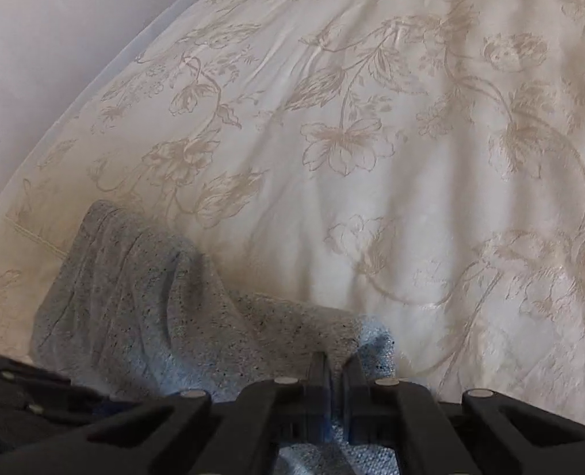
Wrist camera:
does the spot at (83, 57) sit further than 700 millimeters away from the lens
Yes or no? Answer: yes
Answer this for the image: the spot at (471, 379) closer to the camera than the spot at (291, 408)? Yes or no? Answer: no
Could you tell me how far apart the spot at (291, 408) and the spot at (471, 379) really are (mm)? Tell me briefly. Answer: Around 138 millimeters, point to point.
